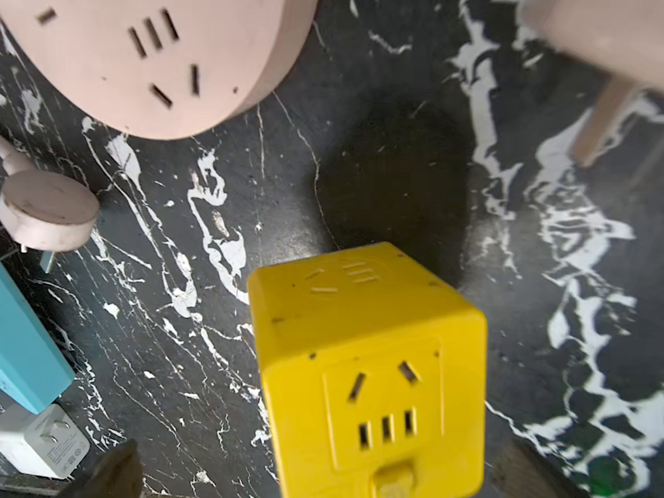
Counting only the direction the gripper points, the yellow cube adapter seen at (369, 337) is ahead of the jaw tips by 0.011 m.
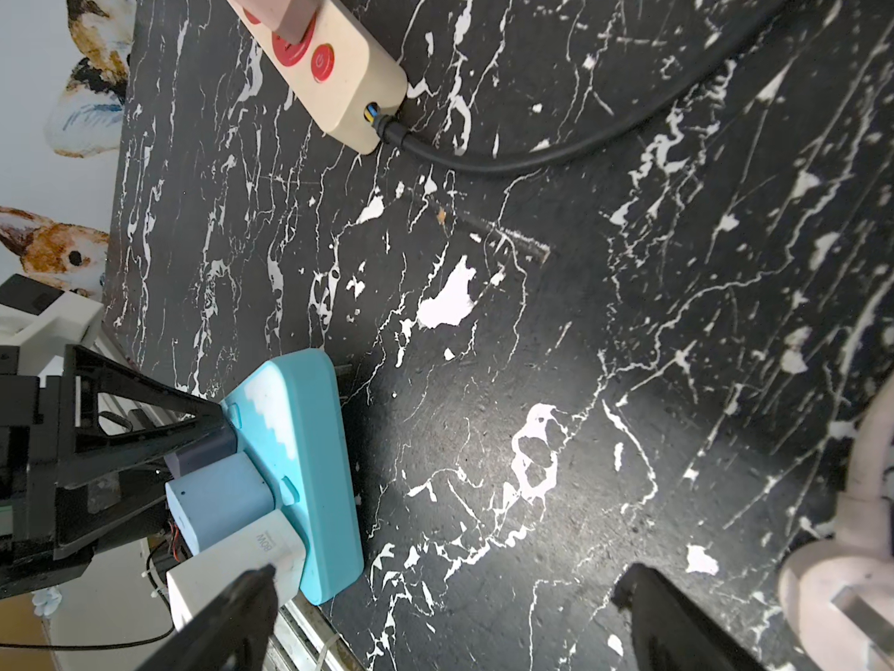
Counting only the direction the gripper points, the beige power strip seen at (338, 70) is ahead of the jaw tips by 0.181 m.
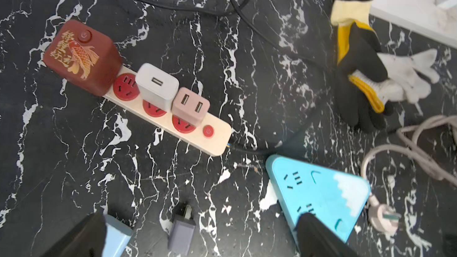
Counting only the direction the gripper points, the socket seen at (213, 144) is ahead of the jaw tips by 0.167 m.
